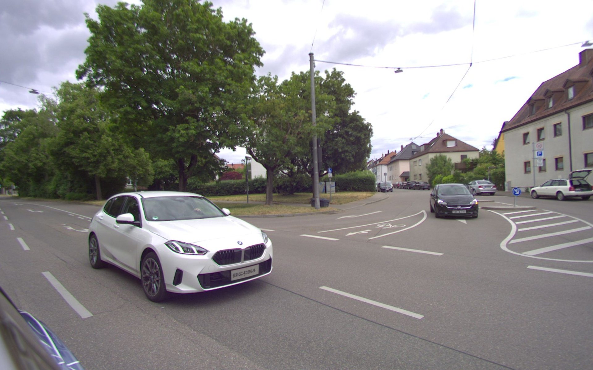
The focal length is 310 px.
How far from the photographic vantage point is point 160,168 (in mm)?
44480

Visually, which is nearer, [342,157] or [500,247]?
[500,247]

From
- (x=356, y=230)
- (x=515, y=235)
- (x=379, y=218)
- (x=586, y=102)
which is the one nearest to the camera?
(x=515, y=235)

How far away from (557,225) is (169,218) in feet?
40.0

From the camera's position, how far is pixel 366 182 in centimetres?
3973

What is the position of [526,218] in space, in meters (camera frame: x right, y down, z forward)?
(9.63, 1.38, 12.67)

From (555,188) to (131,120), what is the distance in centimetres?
2927

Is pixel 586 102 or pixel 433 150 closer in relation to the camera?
pixel 586 102

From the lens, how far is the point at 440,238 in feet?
28.6

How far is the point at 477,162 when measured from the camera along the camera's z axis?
174ft

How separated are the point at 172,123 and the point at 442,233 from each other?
1762 cm

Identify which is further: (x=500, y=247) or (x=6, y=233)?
(x=6, y=233)

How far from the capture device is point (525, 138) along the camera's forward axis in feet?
99.7

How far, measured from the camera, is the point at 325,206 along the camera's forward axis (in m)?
19.6

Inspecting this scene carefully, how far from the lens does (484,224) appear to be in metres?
11.5

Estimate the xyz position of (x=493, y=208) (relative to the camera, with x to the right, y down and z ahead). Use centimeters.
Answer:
(1053, 124, 1610)

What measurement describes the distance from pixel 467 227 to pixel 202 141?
14.6 m

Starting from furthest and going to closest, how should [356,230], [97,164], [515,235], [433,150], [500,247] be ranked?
[433,150]
[97,164]
[356,230]
[515,235]
[500,247]

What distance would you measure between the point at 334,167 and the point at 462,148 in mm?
40545

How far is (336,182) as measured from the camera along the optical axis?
133 ft

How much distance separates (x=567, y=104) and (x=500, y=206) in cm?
1528

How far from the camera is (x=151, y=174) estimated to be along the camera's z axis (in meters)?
39.8

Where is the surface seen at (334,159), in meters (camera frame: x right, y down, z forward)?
(3.61, -2.06, 26.35)
